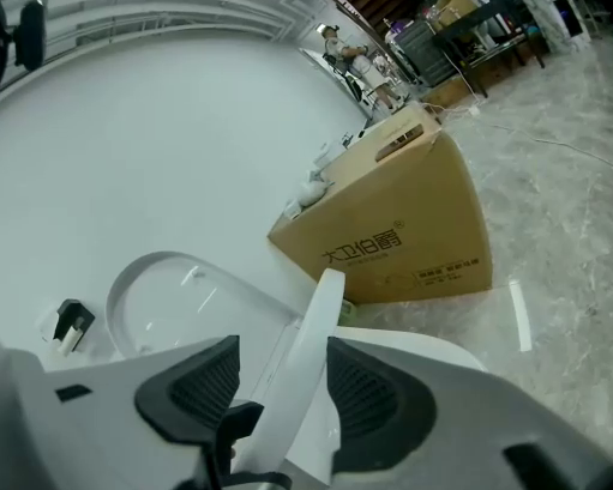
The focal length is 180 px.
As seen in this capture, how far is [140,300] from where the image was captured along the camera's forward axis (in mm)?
358

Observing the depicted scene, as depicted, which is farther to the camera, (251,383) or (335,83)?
(335,83)

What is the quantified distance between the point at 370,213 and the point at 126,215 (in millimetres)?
901

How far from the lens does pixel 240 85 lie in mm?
1151

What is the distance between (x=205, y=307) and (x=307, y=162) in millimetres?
1252

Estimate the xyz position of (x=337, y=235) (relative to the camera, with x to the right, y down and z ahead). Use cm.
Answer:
(11.9, -3.7, 69.3)

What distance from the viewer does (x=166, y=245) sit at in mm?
584

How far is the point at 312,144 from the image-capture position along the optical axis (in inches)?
58.54

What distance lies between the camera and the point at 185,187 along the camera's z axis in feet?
2.272

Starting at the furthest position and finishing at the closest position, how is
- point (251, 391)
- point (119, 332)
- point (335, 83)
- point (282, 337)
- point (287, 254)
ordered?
point (335, 83) > point (287, 254) > point (282, 337) > point (251, 391) > point (119, 332)

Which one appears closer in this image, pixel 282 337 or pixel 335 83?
pixel 282 337

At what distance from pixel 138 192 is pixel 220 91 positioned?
1.016 meters

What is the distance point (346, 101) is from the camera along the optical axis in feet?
9.148

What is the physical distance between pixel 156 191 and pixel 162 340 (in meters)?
0.614

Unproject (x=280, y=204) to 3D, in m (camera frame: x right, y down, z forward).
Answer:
(-0.150, -0.239, 1.032)

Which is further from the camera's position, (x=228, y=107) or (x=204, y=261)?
(x=228, y=107)

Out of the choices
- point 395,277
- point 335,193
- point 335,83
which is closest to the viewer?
point 335,193

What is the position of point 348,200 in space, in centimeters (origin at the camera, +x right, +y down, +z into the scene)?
(13.4, -14.0, 56.7)

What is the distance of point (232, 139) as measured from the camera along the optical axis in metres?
0.940

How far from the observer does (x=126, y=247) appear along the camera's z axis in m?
0.480

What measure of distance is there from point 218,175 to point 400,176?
803 mm

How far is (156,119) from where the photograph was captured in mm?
653

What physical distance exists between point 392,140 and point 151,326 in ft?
2.958
